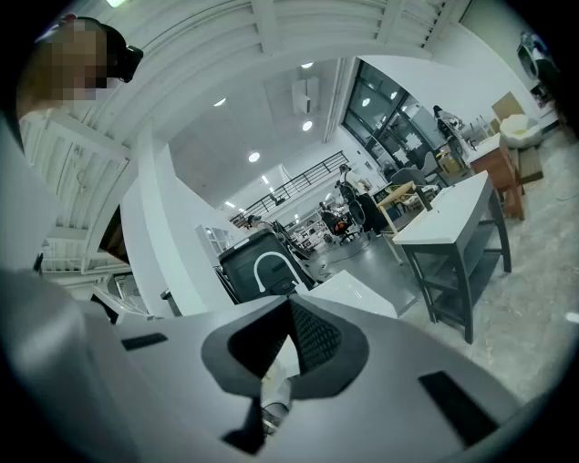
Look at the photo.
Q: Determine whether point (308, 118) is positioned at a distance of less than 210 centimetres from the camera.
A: no
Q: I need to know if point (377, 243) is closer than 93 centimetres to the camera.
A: no
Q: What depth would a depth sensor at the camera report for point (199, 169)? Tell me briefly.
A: The camera is 472 centimetres from point (199, 169).
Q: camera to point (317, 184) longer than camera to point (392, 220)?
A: yes
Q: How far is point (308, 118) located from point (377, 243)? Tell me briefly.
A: 589 centimetres
